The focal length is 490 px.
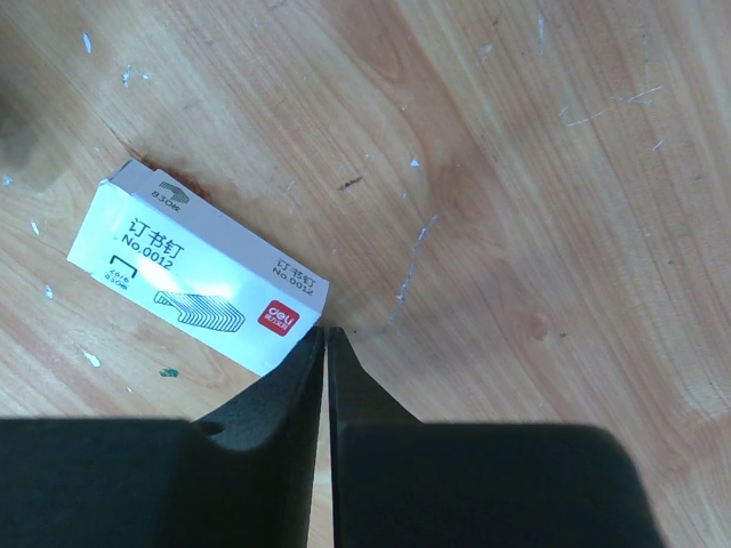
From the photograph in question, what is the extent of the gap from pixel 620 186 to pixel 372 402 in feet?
0.292

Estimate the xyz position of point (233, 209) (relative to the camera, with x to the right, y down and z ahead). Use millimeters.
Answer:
(-36, -17, 131)

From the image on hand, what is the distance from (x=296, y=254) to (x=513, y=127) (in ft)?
0.215

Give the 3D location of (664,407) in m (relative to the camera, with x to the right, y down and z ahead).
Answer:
(0.098, 0.044, 0.165)

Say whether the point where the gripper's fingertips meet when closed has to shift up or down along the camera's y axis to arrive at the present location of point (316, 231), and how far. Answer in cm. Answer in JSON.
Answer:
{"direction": "up", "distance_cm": 3.0}

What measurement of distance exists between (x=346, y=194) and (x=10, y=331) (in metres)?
0.117

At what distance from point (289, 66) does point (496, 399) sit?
119 mm

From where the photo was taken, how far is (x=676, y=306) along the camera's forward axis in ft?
0.480

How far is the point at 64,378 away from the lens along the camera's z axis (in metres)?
0.160

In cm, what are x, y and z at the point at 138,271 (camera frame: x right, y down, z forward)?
(-5.6, -0.1, 12.0)

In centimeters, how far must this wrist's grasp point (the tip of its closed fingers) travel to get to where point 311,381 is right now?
5.2

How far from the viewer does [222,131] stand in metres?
0.121

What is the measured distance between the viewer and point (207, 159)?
125mm

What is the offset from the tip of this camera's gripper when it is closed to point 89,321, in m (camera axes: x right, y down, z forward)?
(-0.074, -0.004, 0.000)

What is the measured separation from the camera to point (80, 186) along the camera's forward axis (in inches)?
5.04

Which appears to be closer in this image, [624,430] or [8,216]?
[8,216]

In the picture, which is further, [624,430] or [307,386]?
[624,430]

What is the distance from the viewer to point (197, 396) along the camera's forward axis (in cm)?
16.4

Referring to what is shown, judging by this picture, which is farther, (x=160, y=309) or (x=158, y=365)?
(x=158, y=365)

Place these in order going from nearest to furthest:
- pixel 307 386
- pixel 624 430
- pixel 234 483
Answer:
pixel 234 483 < pixel 307 386 < pixel 624 430

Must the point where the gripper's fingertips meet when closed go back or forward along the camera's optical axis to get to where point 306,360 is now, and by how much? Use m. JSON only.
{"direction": "back", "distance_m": 0.038}

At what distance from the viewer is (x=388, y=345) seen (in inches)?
6.03

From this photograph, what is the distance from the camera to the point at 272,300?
0.406ft

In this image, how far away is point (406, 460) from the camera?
32 millimetres

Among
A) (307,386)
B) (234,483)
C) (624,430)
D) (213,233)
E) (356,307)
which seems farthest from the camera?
(624,430)

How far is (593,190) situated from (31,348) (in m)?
0.176

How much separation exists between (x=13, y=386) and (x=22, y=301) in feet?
0.124
